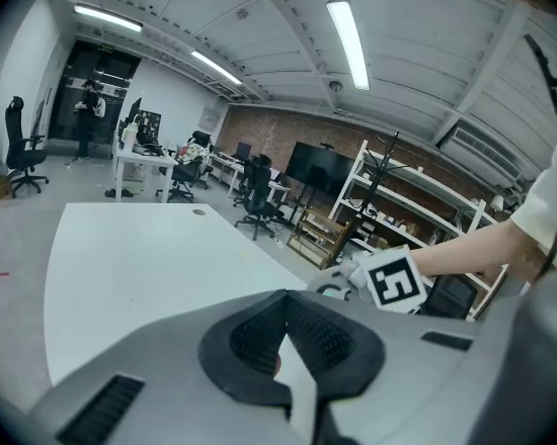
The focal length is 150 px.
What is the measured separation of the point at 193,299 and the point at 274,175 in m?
3.285

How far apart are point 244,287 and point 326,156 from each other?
2.746 m

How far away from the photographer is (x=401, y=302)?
0.458ft

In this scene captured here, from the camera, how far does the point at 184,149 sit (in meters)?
2.010

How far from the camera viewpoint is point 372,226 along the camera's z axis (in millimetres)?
2367

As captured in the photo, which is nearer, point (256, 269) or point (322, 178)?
point (256, 269)

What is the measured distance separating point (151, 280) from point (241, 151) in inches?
155.28

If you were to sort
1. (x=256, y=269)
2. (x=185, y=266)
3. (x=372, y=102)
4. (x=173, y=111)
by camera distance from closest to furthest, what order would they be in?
(x=185, y=266) → (x=256, y=269) → (x=372, y=102) → (x=173, y=111)

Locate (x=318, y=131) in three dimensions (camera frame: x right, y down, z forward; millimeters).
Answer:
(877, -2002, 2997)

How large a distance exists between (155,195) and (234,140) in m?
3.108

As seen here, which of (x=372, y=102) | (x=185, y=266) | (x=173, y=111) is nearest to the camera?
(x=185, y=266)

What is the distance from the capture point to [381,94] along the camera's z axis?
1720 millimetres

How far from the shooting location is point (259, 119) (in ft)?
12.403

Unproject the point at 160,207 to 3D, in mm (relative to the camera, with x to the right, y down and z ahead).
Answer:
(-476, -55, 531)

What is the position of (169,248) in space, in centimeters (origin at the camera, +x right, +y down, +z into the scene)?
(-31.1, 7.6, 38.7)

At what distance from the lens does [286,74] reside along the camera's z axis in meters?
2.235

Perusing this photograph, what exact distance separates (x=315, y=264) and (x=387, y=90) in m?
2.966

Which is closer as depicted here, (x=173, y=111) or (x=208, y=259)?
(x=208, y=259)

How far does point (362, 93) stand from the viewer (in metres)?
1.961

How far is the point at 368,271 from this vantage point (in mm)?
173

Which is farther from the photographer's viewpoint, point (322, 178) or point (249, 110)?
point (249, 110)

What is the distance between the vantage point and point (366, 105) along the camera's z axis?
2.252 meters

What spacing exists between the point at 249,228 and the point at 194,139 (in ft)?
6.000
